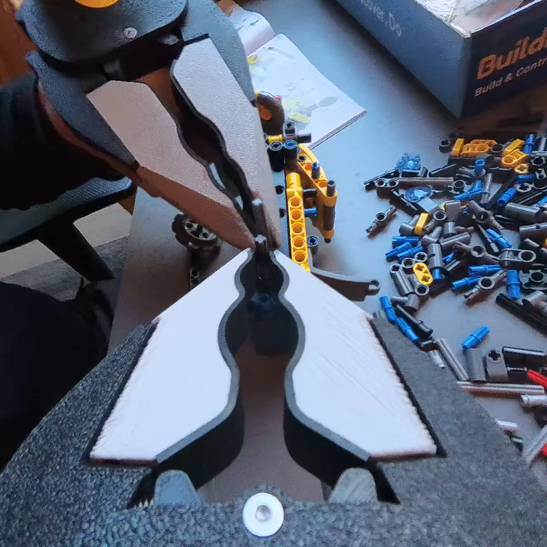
Point (384, 250) sits 23.0 centimetres from the camera.
Seen from the camera, the open paper booklet at (296, 83) lies at a depth of 34.7 centimetres.
The camera sees point (467, 104) at a depth of 23.9 centimetres.
Point (354, 421) lies at roughly 6.9 centimetres from the camera.
